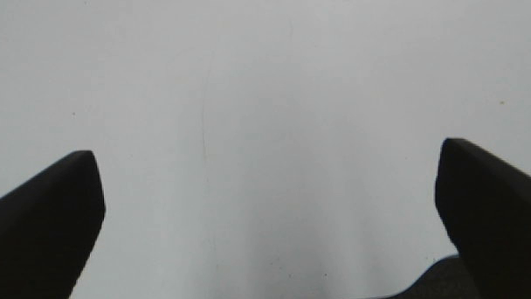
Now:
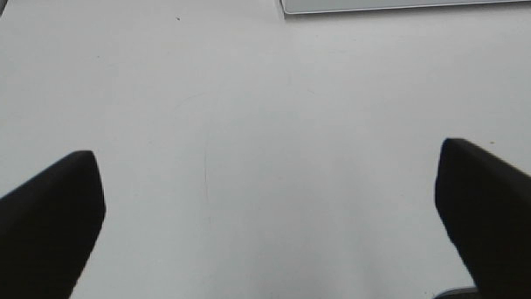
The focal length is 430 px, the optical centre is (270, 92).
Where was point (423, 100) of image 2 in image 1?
[433, 56]
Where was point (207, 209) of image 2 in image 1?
[204, 170]
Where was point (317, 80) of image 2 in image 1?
[321, 32]
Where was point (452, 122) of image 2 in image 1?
[463, 80]
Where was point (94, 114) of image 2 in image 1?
[82, 66]
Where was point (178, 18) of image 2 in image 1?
out of view
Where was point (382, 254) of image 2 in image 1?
[384, 219]
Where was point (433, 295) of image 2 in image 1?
[434, 261]
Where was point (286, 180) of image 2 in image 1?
[287, 141]
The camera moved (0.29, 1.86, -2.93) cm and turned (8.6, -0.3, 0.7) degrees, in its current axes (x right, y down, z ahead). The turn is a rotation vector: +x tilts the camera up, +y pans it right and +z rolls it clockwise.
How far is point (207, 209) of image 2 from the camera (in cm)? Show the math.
Match in image 1: (204, 170)
Lens distortion: small
Corrected for the turn = (204, 170) rotated by (-8.6, 0.3, -0.7) degrees = (205, 240)
Shift in y = 240 - 209 = 31 px
Pixels from centre = 240 - 92 = 148 px
Depth = (focal length * move down - pixels from centre * move ahead) / shift = (430 * 1.86 - 148 * (-2.93)) / 31 = (799.8 - (-433.64)) / 31 = 1233.44 / 31 = 39.8 cm
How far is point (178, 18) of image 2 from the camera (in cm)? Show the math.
Match in image 1: out of view, so can't triangulate
Depth by eye ≈ 56.1 cm
